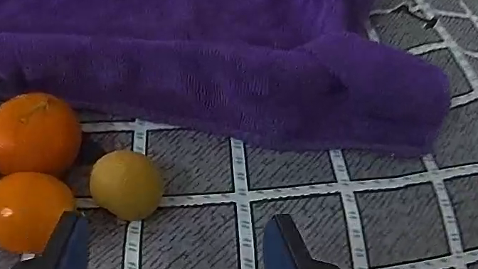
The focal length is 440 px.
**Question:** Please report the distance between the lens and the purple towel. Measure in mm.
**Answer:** Approximately 247 millimeters

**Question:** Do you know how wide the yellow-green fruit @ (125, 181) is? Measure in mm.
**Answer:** Approximately 28 millimeters

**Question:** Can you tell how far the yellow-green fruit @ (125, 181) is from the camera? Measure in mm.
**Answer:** Approximately 160 millimeters

